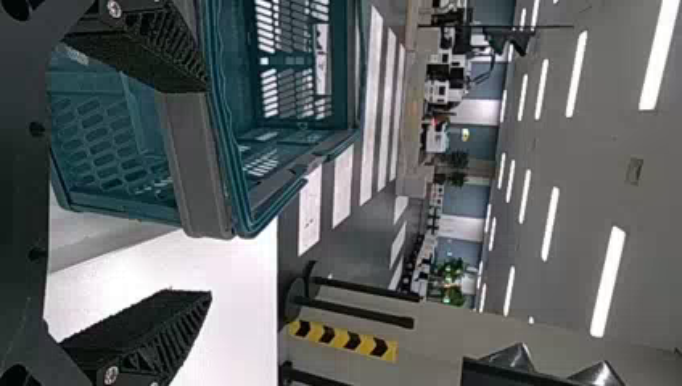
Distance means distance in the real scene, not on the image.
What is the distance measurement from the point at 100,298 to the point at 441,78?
911.2 cm

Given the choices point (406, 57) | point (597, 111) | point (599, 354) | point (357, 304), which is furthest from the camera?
point (406, 57)

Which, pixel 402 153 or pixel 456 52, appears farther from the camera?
pixel 456 52

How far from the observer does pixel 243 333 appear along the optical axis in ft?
1.792

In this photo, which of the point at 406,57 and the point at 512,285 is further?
the point at 512,285

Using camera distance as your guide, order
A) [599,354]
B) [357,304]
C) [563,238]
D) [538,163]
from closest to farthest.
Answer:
[599,354], [357,304], [563,238], [538,163]

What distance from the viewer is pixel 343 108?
0.463 meters

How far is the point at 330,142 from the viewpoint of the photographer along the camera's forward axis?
0.418 m

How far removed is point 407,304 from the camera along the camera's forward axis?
3.036m

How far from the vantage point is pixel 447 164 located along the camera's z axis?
44.406 feet

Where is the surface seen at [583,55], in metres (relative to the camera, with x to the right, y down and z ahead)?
(3.626, -2.043, 5.179)

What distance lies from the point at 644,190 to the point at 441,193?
1074.5 cm

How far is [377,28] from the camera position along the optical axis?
4.019 meters

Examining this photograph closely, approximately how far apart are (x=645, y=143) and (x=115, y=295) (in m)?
4.200

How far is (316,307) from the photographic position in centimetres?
246.2

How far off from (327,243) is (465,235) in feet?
38.047

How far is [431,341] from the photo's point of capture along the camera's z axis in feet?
8.068

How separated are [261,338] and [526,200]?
8.312 meters

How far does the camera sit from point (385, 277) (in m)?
6.599

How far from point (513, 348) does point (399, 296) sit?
1071 mm

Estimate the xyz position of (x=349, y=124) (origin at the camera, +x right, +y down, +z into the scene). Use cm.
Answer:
(1.2, -9.0, 46.8)

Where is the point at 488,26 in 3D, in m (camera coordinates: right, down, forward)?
(2.374, -2.669, 5.595)

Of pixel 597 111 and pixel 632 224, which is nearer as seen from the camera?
pixel 632 224
